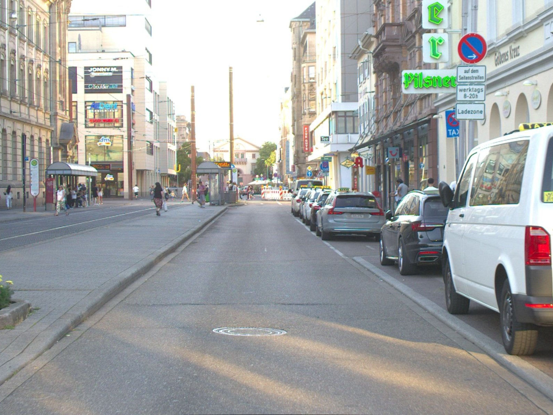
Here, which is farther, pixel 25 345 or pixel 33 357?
pixel 25 345

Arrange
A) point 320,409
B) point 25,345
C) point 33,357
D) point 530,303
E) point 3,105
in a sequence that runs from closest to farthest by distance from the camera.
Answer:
1. point 320,409
2. point 530,303
3. point 33,357
4. point 25,345
5. point 3,105

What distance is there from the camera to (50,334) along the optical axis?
37.3 feet

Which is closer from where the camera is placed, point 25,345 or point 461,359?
point 461,359

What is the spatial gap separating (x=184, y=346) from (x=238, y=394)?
2519 millimetres

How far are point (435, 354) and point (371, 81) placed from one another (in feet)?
225

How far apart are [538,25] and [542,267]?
71.6ft

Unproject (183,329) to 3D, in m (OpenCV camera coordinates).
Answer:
(-0.95, 1.24, 12.08)

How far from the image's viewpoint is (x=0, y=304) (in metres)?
12.6

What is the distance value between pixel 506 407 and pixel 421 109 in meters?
45.8

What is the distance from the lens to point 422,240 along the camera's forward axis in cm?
1913

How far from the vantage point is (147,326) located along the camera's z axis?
12.3 meters

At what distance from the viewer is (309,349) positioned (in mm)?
10625

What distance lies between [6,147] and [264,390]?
72.0 metres

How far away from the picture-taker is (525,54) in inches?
1264

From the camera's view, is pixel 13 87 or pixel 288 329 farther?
pixel 13 87

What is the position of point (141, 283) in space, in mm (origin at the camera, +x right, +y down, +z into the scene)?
(-1975, 1112, 17376)

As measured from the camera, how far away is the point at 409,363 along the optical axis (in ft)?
32.2

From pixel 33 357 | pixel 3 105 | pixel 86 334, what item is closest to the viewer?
pixel 33 357

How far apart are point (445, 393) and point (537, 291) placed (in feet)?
5.14

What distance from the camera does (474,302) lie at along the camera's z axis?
13338 millimetres

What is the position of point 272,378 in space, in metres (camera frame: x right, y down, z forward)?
(-0.03, 1.30, 9.04)

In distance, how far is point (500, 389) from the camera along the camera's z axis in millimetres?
8592
